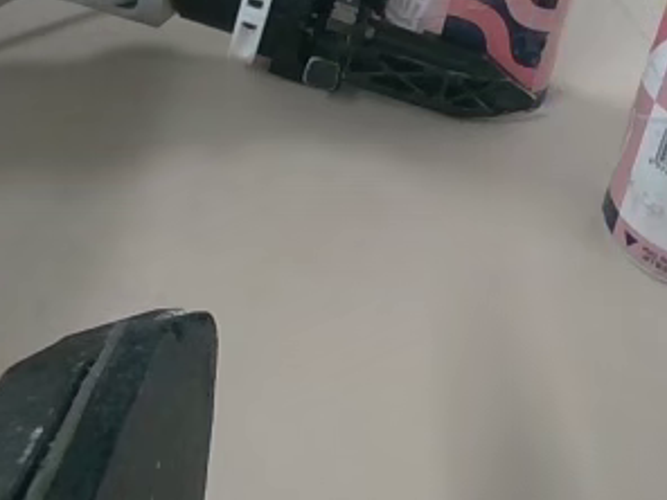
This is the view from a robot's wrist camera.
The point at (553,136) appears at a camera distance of 0.342 meters.
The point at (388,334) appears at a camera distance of 0.243 meters.
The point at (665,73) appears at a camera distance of 0.250 meters.
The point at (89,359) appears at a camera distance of 0.078 meters.
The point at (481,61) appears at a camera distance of 0.333 meters.
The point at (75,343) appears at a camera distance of 0.083 meters.
